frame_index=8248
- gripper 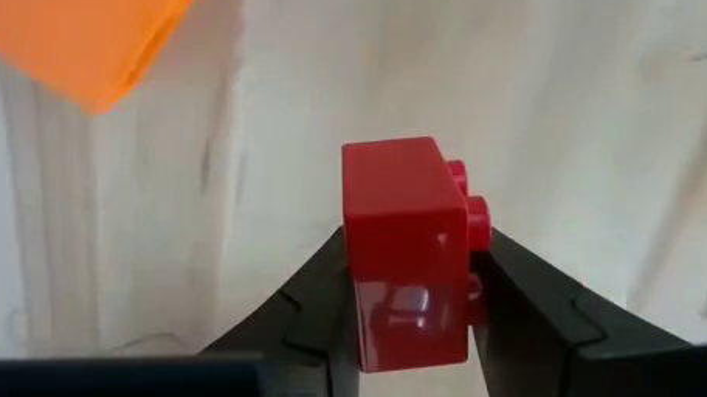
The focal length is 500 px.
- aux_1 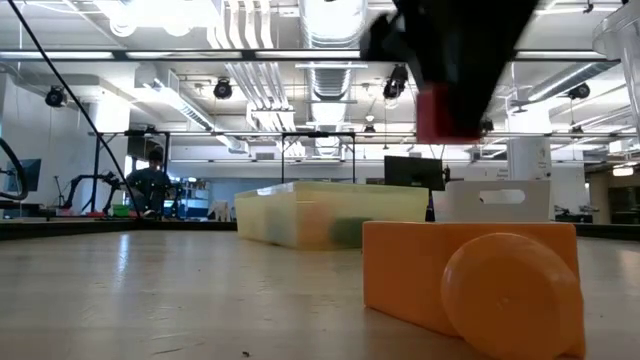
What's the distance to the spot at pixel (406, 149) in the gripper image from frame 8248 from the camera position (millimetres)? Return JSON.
{"result_mm": 99}

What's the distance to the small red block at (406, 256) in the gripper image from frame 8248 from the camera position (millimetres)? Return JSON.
{"result_mm": 80}

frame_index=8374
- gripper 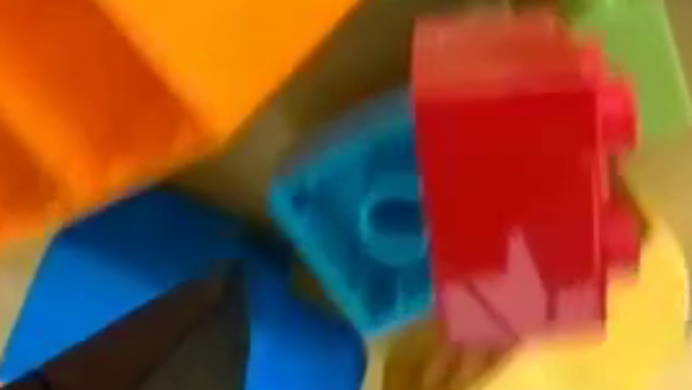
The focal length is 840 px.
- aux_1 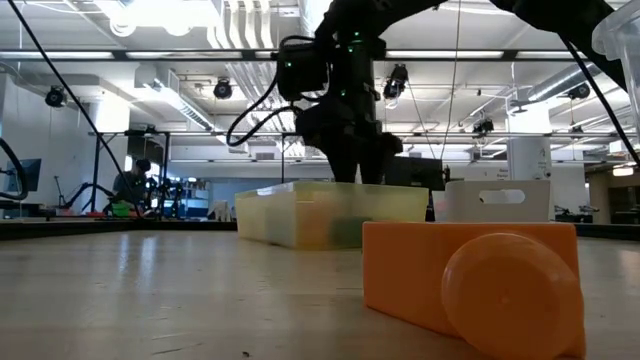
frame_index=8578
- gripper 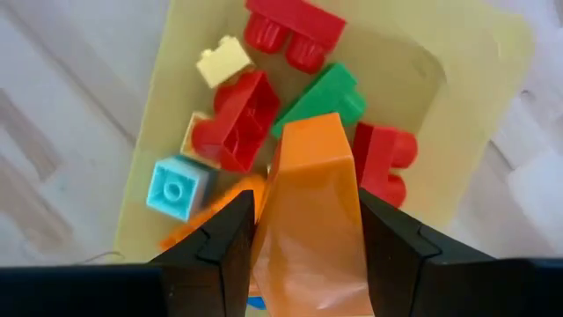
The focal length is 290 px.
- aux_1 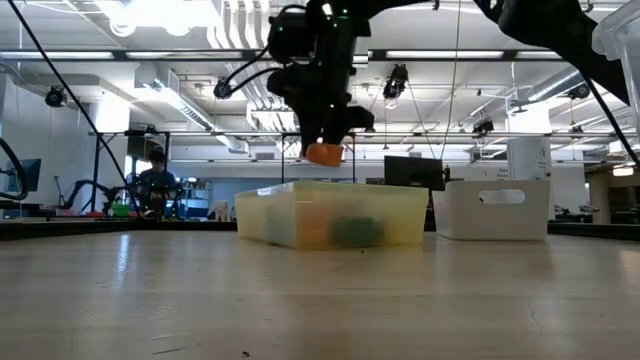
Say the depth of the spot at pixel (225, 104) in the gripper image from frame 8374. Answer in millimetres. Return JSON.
{"result_mm": 93}

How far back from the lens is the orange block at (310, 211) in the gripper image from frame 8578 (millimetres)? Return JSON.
{"result_mm": 85}

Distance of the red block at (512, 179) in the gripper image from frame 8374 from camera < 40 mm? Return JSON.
{"result": false}

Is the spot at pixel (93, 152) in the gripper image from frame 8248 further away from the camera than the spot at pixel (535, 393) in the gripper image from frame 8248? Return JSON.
{"result": true}

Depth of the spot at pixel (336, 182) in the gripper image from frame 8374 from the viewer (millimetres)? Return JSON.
{"result_mm": 136}

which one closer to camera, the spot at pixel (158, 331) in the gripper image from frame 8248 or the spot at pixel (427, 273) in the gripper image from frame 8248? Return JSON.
{"result": "spot at pixel (427, 273) in the gripper image from frame 8248"}

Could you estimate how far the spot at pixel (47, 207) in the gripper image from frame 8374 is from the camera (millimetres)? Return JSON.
{"result_mm": 124}

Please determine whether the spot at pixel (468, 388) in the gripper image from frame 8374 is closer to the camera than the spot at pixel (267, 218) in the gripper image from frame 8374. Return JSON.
{"result": true}

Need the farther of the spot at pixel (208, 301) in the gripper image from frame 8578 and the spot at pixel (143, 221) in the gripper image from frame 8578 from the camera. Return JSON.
{"result": "spot at pixel (143, 221) in the gripper image from frame 8578"}

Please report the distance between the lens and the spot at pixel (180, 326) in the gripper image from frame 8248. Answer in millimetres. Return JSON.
{"result_mm": 210}

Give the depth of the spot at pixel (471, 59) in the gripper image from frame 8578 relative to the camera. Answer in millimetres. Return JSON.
{"result_mm": 207}

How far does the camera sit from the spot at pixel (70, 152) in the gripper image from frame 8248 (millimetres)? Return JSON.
{"result_mm": 173}

